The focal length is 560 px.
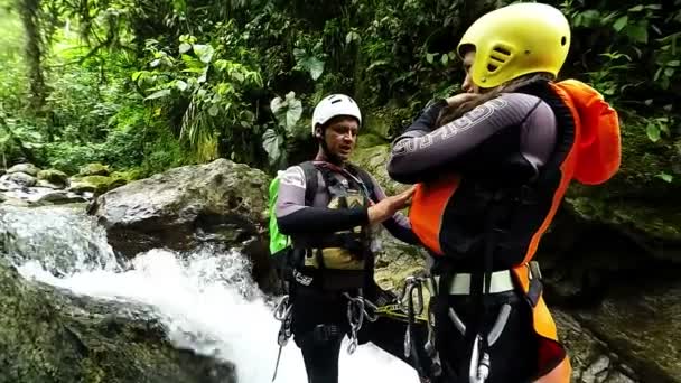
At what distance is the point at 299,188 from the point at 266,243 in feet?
15.6

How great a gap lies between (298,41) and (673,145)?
6.11m

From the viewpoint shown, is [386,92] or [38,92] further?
[386,92]

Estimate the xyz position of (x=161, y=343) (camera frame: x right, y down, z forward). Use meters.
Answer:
(-1.43, 1.22, 4.48)

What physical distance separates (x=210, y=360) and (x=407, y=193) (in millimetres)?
3205

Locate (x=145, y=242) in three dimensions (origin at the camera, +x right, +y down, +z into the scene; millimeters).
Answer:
(-2459, 641, 7016)

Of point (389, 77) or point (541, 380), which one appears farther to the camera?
point (389, 77)

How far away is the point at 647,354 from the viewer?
13.2ft

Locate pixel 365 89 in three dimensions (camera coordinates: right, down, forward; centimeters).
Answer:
(36, -147, 798)

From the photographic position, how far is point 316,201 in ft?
8.68

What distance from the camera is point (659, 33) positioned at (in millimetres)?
4125

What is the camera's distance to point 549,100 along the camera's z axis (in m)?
1.71

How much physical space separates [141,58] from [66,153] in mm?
4881

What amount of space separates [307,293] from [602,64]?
3.53 m

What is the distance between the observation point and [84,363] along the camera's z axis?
3234 millimetres

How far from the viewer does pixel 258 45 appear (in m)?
9.88

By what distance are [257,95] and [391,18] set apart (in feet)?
10.2

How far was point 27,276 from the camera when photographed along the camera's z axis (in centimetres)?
644

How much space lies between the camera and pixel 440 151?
5.38 ft

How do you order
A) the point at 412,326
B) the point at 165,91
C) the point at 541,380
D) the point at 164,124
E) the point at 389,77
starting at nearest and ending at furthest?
the point at 541,380, the point at 412,326, the point at 389,77, the point at 165,91, the point at 164,124

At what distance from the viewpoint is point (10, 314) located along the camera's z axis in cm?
279

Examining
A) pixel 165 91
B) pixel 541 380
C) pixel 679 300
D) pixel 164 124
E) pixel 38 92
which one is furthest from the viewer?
pixel 164 124
